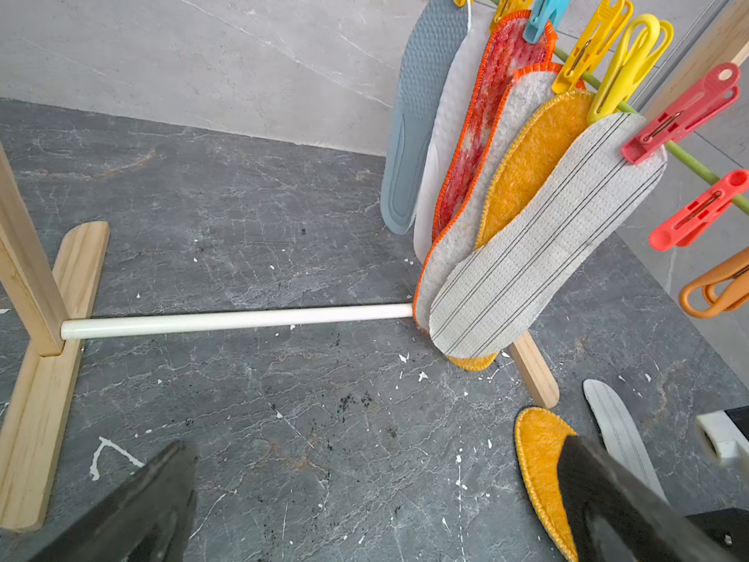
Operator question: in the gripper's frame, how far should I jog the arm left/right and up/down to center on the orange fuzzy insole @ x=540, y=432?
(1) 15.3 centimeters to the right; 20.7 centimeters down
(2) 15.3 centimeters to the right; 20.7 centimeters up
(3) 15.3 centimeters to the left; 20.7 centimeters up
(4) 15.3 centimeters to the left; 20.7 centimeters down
(1) 15.3 centimeters to the right; 20.7 centimeters down
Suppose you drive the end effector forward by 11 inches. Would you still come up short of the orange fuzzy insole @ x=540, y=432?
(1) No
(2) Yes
(1) No
